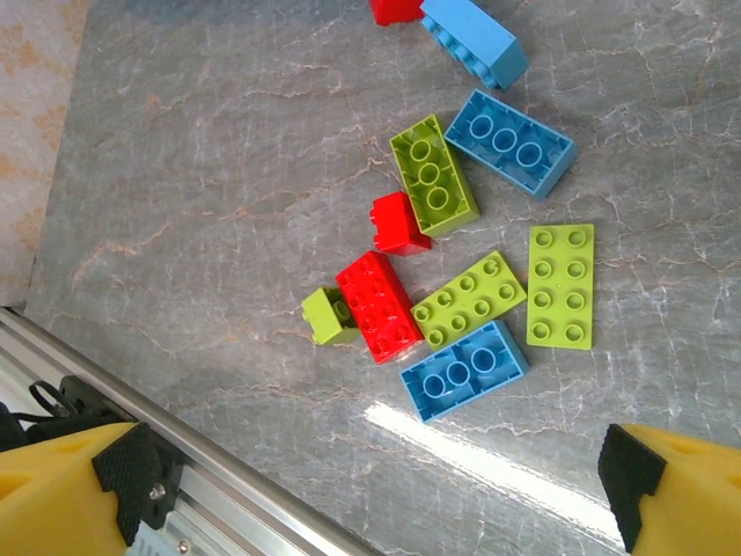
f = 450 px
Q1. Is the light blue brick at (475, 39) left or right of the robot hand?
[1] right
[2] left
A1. [1] right

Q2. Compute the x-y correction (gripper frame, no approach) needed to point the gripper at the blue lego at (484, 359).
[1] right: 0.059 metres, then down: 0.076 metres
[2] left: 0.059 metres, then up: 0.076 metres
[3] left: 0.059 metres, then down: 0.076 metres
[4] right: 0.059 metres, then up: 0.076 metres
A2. [1] right: 0.059 metres, then down: 0.076 metres

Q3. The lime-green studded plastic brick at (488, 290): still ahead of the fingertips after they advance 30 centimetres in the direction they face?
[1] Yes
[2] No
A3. [2] No

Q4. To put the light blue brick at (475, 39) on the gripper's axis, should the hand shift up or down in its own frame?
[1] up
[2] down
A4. [1] up

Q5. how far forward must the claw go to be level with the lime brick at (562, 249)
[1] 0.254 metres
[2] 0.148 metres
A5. [2] 0.148 metres

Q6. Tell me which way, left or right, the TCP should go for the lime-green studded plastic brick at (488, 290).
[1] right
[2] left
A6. [1] right

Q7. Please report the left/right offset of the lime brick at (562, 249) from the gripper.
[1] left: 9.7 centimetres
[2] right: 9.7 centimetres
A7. [2] right: 9.7 centimetres

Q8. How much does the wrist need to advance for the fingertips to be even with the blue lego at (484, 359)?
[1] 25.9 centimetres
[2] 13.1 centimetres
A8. [2] 13.1 centimetres

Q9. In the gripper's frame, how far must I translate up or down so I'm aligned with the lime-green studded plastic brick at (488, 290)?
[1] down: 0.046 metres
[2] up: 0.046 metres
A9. [1] down: 0.046 metres

